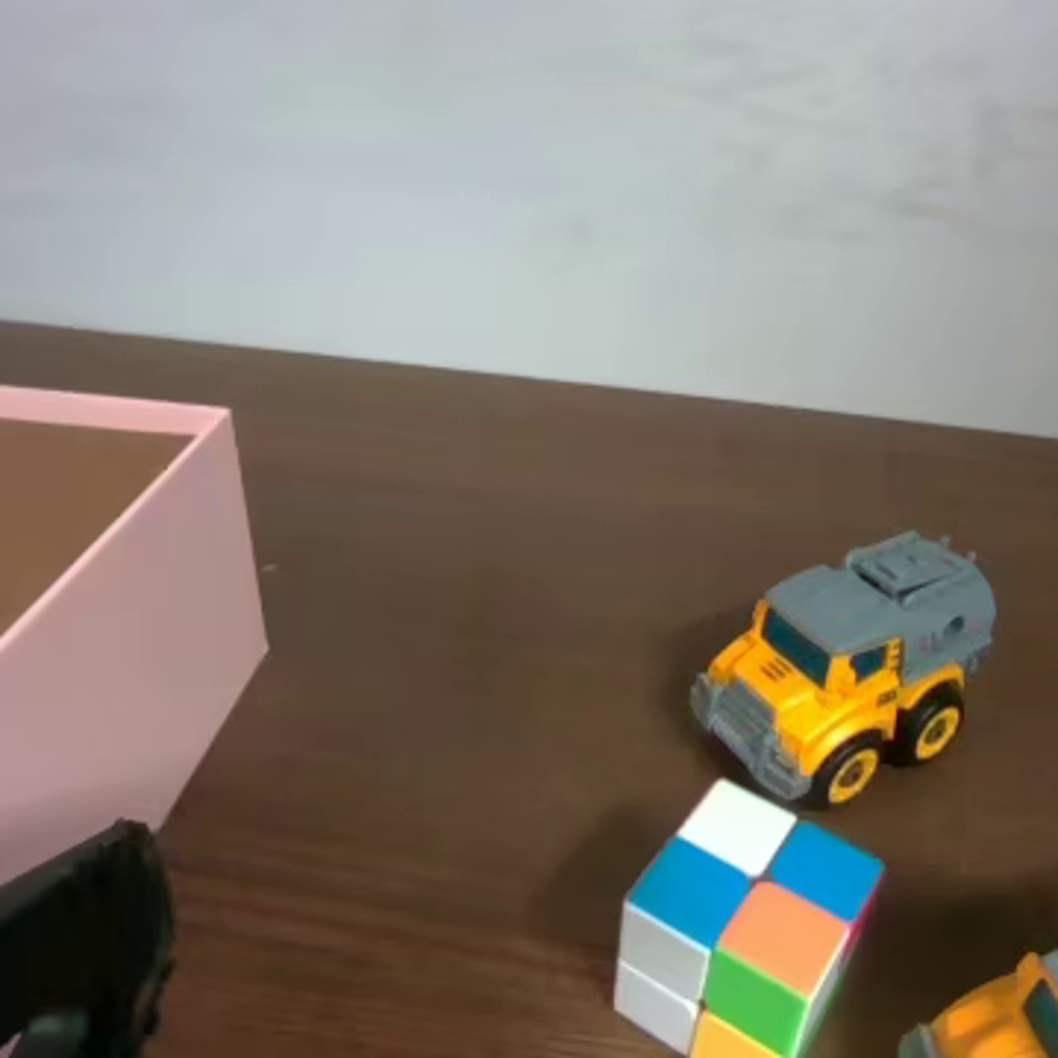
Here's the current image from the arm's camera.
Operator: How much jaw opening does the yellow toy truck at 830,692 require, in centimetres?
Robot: roughly 10.3 cm
